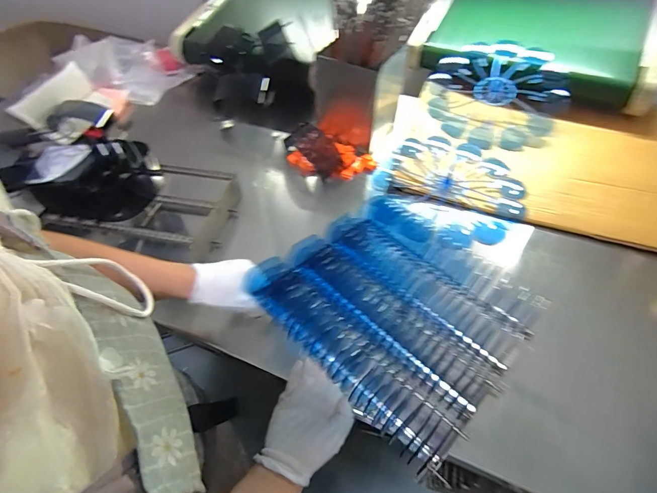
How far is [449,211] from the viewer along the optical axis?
0.732 m

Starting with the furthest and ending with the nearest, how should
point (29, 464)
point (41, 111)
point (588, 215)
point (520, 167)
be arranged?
point (41, 111) → point (520, 167) → point (588, 215) → point (29, 464)

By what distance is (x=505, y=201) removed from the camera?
2.445 ft

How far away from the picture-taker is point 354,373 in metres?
0.439

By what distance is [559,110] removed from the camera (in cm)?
91.8

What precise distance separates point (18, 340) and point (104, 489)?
0.332 feet

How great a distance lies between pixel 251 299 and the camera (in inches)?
19.11

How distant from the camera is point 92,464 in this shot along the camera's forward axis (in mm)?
208

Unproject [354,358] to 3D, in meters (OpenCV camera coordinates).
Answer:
(0.033, 0.142, 0.455)

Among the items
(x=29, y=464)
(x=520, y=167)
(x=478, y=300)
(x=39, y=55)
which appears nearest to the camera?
(x=29, y=464)

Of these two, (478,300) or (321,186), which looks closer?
(478,300)

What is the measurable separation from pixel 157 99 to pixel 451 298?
967 millimetres

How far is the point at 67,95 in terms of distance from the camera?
3.048 ft

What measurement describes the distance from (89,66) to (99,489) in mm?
1183

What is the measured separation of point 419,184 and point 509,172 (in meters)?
0.228

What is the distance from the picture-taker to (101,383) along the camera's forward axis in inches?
9.18

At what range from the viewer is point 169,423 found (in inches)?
10.02

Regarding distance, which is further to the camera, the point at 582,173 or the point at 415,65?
the point at 415,65

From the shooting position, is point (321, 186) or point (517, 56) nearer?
point (321, 186)

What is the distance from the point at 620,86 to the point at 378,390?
941mm

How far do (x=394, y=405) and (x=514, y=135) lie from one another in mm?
745

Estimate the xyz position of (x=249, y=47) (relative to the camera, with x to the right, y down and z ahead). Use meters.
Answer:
(-0.202, -0.507, 0.915)

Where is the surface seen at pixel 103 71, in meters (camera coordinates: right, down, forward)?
(-0.644, -0.501, 1.028)
